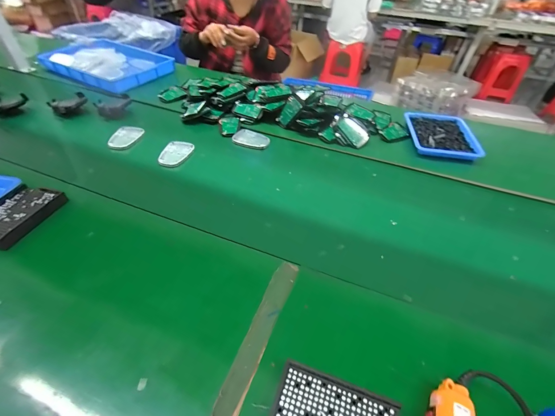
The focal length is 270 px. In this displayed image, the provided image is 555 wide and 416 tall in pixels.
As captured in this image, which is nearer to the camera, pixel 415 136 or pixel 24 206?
pixel 24 206

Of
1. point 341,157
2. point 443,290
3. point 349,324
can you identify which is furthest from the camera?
point 341,157

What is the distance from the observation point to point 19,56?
1196 mm

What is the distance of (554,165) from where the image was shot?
74.1 cm

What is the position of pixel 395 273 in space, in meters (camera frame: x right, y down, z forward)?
(0.282, 0.155, 0.649)

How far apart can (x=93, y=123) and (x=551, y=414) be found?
1.150 m

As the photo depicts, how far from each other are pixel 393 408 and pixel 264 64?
4.335 ft

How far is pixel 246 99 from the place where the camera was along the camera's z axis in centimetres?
87.8

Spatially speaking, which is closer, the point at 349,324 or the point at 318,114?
the point at 349,324

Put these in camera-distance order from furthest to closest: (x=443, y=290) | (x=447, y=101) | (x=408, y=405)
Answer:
(x=447, y=101)
(x=443, y=290)
(x=408, y=405)

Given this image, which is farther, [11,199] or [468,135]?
[468,135]

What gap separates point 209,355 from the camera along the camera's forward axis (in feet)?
1.175

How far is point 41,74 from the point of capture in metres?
1.106

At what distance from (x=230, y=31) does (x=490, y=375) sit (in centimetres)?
120.5

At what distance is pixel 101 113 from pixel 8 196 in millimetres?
415

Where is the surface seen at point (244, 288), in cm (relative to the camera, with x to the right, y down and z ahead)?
(-5.5, 13.4, 44.9)

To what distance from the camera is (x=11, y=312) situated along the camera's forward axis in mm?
383

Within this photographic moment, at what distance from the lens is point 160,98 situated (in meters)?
0.950

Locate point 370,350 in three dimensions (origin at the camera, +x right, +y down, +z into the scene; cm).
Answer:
(12.9, 19.7, 37.8)

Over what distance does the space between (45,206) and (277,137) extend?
0.558 m

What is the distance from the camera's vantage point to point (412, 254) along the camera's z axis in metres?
0.643

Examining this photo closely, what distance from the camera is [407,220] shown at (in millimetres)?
662

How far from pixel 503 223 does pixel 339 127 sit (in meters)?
0.445
